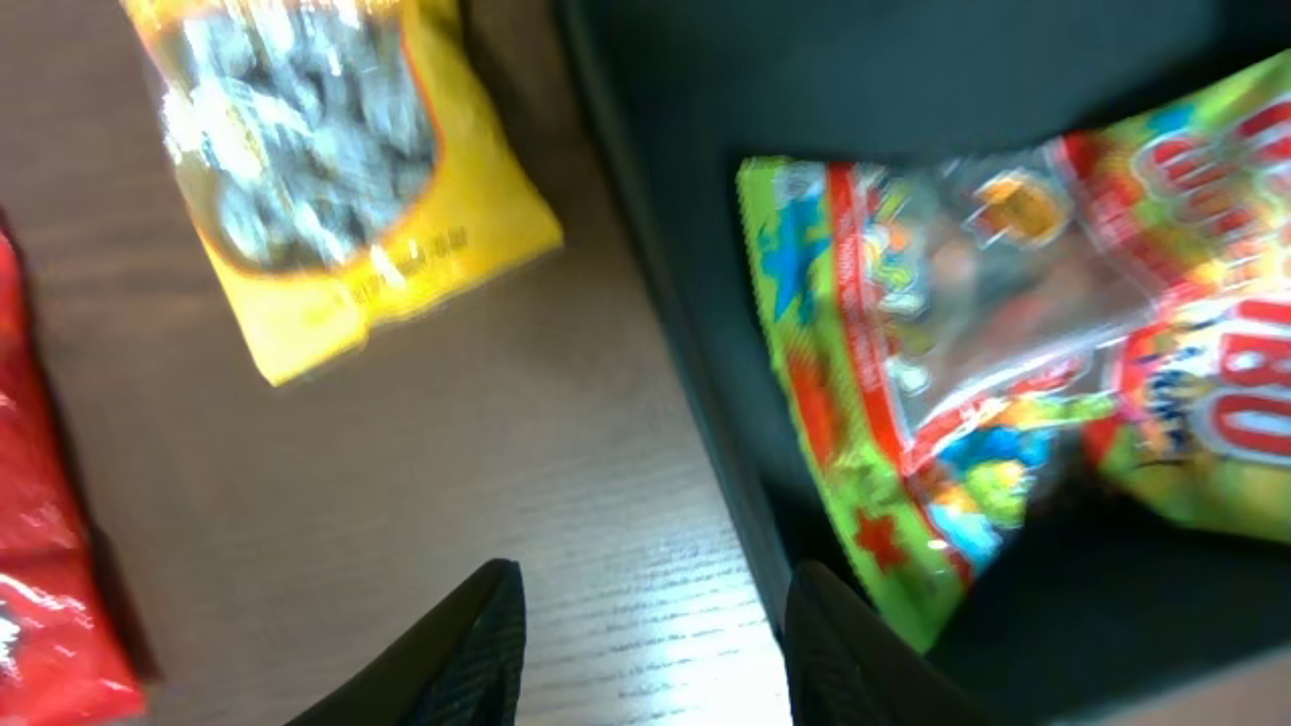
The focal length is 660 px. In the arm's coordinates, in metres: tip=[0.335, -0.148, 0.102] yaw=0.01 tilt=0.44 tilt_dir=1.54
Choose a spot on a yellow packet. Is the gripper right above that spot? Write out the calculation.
Yellow packet: at (366, 202)
Spot straight below the gripper: (638, 463)
Error right in the image ≈ -0.075 m
Error up in the image ≈ 0.076 m
Image right, in the arm's axes = (cos(yaw), sin(yaw)) = (cos(0.01), sin(0.01)) = (1.000, 0.010)
Image up, in the arm's axes = (-sin(yaw), cos(yaw)) = (-0.010, 1.000)
Move = error right × image right + error up × image up = -0.075 × (1.000, 0.010) + 0.076 × (-0.010, 1.000) = (-0.076, 0.075) m
New position = tip + move = (0.335, -0.148) + (-0.076, 0.075) = (0.259, -0.073) m
Length of the move = √((-0.076)² + 0.075²) = 0.107 m
Lined up (within 0.02 m)? 0.107 ≥ 0.02, so no
